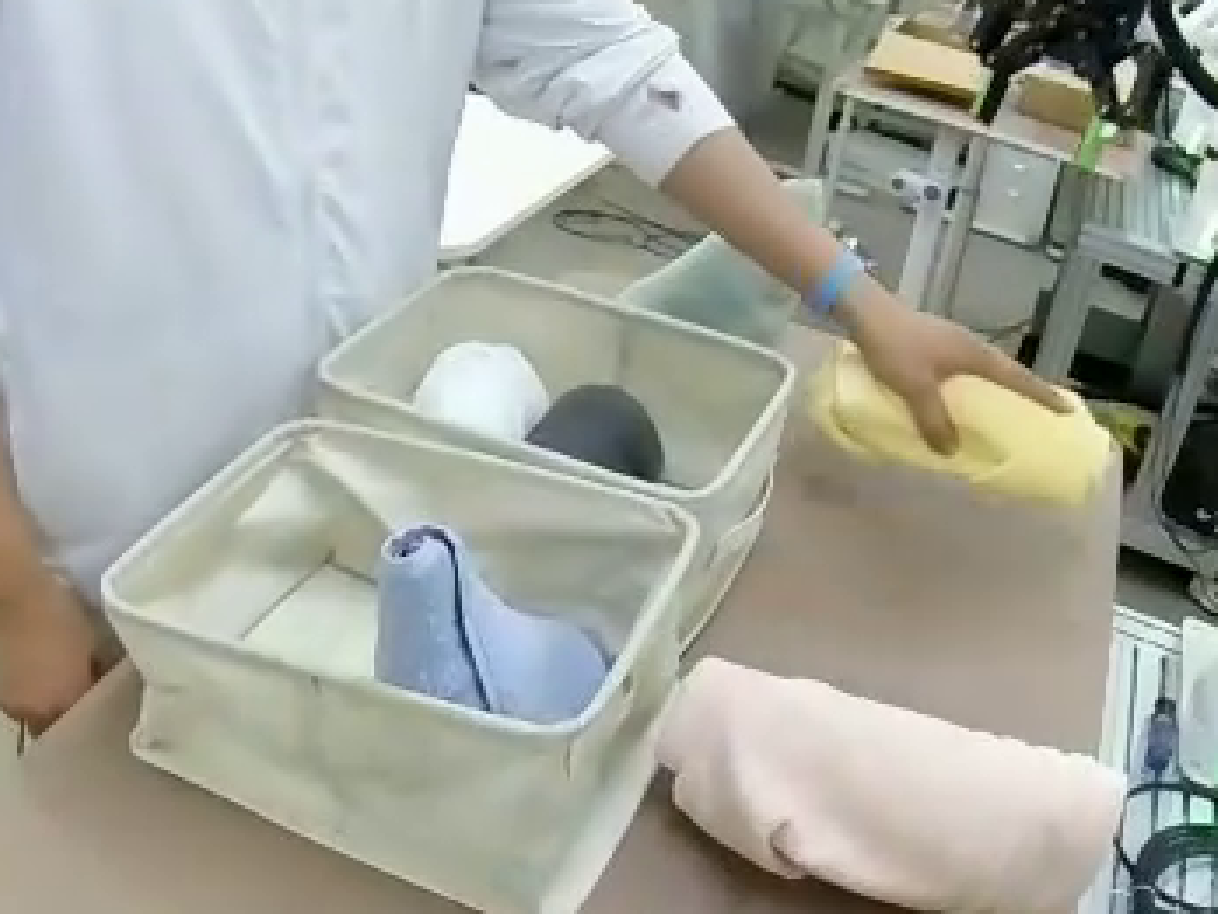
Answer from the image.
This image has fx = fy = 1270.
Would you say the pink roll is wider than 4.7 cm? yes
Estimate depth: the pink roll. 63.9 cm
